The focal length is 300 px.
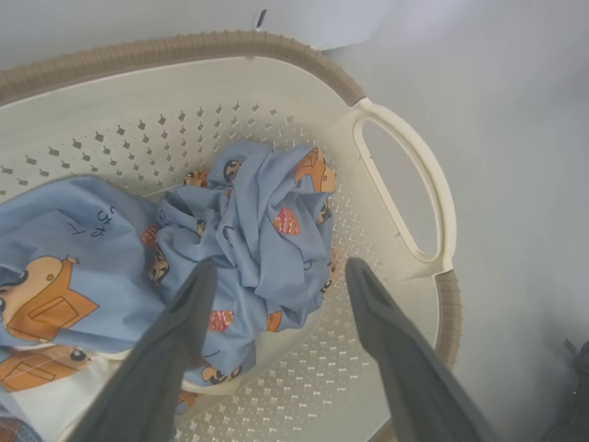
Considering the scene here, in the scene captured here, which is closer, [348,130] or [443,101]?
[348,130]

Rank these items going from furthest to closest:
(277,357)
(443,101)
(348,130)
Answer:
(443,101)
(277,357)
(348,130)

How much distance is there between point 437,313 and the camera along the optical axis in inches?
7.69

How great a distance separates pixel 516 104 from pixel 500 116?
4.5 cm

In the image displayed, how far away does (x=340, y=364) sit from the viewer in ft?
0.82

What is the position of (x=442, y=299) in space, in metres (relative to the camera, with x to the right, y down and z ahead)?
(0.094, 0.051, 0.193)

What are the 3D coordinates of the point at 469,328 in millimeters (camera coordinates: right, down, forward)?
(201, 124, 349)

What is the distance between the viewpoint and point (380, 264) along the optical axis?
23.2 centimetres

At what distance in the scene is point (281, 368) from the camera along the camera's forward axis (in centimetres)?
27.0

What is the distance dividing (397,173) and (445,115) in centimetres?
11.5

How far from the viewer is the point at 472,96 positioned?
1.339 feet

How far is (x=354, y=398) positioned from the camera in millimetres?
221

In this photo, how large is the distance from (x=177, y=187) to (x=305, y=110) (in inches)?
4.21

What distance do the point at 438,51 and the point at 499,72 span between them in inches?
4.37

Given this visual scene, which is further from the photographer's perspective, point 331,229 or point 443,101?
point 443,101

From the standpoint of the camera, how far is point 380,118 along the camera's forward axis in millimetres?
173

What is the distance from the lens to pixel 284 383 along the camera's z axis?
0.26 metres

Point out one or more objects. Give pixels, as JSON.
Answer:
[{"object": "basket", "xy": [81, 111]}]
